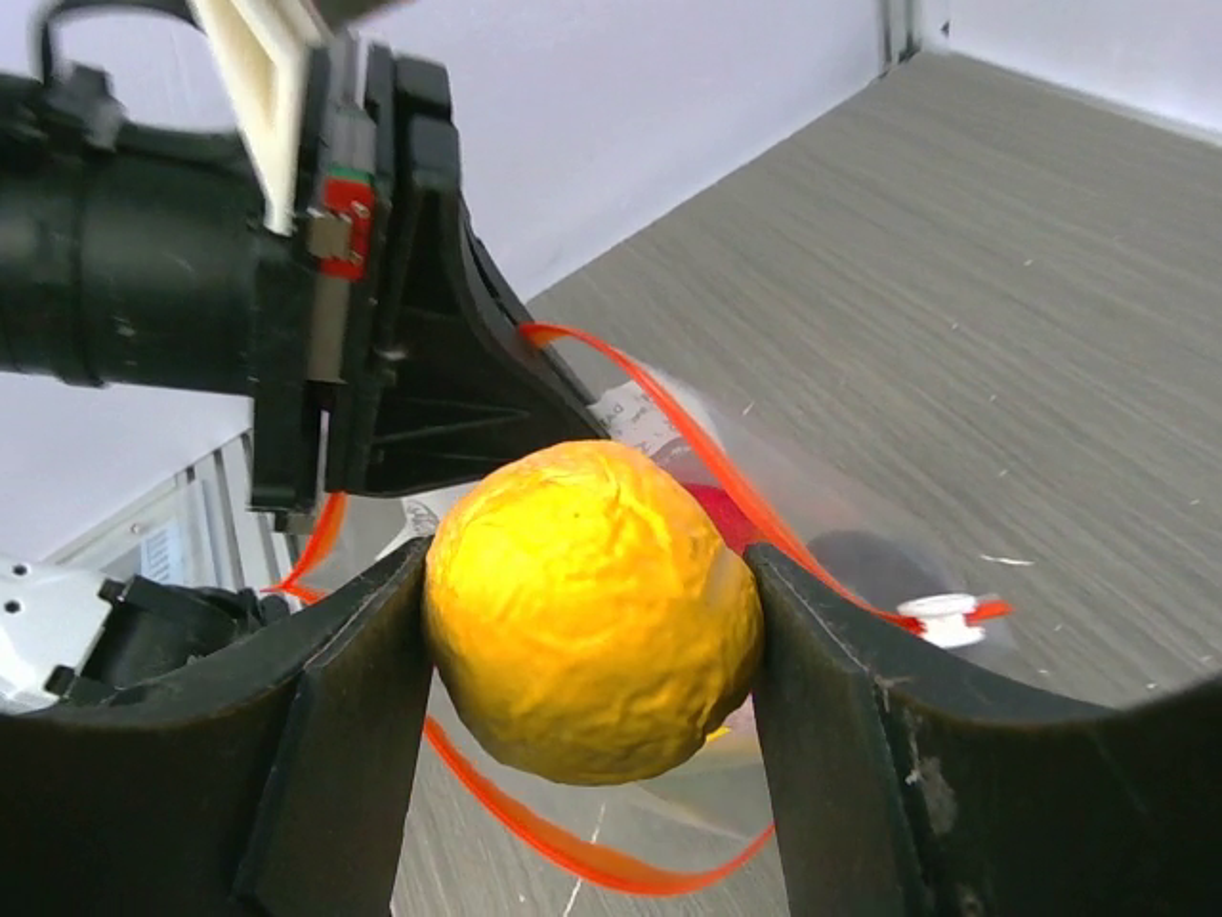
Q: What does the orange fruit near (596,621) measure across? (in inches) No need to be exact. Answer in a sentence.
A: The real width of the orange fruit near (596,621) is roughly 2 inches.
